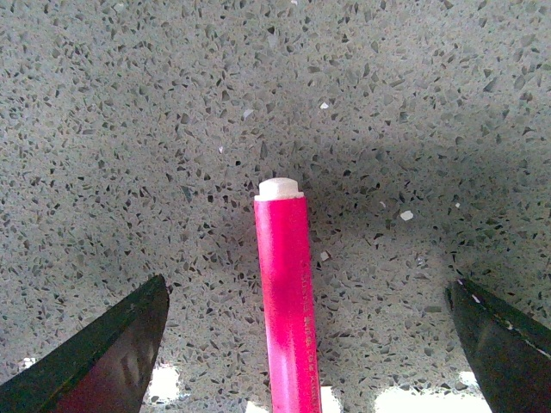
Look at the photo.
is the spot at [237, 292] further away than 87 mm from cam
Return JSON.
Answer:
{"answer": true}
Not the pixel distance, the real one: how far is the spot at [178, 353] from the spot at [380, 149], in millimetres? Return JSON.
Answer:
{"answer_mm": 101}
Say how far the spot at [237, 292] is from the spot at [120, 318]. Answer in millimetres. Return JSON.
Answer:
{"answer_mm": 47}
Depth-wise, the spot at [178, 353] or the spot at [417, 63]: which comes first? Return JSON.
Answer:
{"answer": "spot at [417, 63]"}
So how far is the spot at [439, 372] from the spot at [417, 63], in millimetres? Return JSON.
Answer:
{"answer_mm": 98}
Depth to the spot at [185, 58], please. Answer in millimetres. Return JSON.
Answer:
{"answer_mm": 116}
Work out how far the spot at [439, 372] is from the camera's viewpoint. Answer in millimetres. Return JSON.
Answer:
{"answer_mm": 109}
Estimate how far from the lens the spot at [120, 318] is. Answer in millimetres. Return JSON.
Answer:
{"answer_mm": 78}
